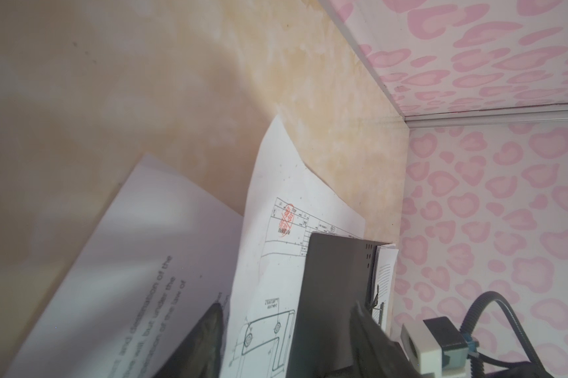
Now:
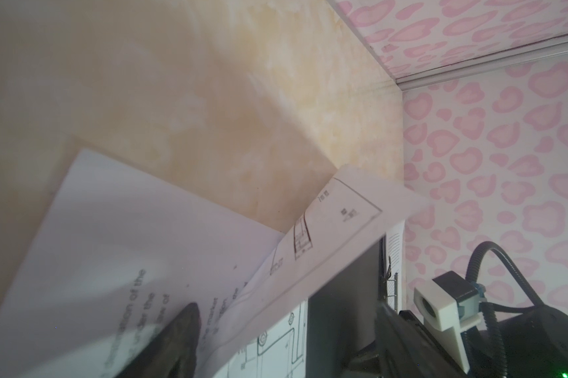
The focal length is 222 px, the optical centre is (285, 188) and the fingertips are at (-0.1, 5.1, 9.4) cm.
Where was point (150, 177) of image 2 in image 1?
[189, 181]
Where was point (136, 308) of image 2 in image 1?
[159, 287]
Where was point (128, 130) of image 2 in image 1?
[179, 142]
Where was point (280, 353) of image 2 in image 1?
[262, 358]
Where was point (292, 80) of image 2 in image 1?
[310, 111]
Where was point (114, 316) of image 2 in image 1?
[143, 290]
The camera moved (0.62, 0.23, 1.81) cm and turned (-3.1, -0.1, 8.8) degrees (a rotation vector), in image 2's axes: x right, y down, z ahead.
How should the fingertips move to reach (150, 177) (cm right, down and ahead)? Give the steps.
Match in image 1: (189, 181)
Lens distortion: small
With the camera's turn undone = (189, 181) rotated by (3.1, 0.1, -8.8) degrees = (188, 184)
Disparity in x = 188 - 150 = 38 px
Pixels from centre = 188 - 285 = -97 px
Depth = (focal length × move right - pixels from centre × move ahead) / disparity = (222 × 0.62 - (-97) × 1.81) / 38 = (137.64 - (-175.57)) / 38 = 313.21 / 38 = 8.2 cm
Right of the camera = (x - centre x) × depth / focal length = (150 - 285) × 8.2 / 222 = -5.0 cm
Down from the camera = (y - centre y) × depth / focal length = (177 - 188) × 8.2 / 222 = -0.4 cm
From the fingertips = (right, down, depth) - fingertips = (-5.0, -0.4, 8.2) - (-0.1, 5.1, 9.4) = (-4.9, -5.5, -1.2) cm
Would the fingertips close on that exact spot? no
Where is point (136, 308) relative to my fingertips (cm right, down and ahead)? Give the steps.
Match in image 1: (159, 287)
Lens distortion: small
With the camera's turn undone = (159, 287) rotated by (3.1, 0.1, -8.8) degrees = (178, 290)
Disparity in x = 178 - 136 = 42 px
Pixels from centre = 178 - 285 = -107 px
Depth = (focal length × move right - pixels from centre × move ahead) / disparity = (222 × 0.62 - (-107) × 1.81) / 42 = (137.64 - (-193.67)) / 42 = 331.31 / 42 = 7.9 cm
Right of the camera ≈ -5.3 cm
Down from the camera ≈ 4.0 cm
From the fingertips = (right, down, depth) - fingertips = (-5.3, 4.0, 7.9) - (-0.1, 5.1, 9.4) = (-5.2, -1.1, -1.5) cm
Would the fingertips close on that exact spot? no
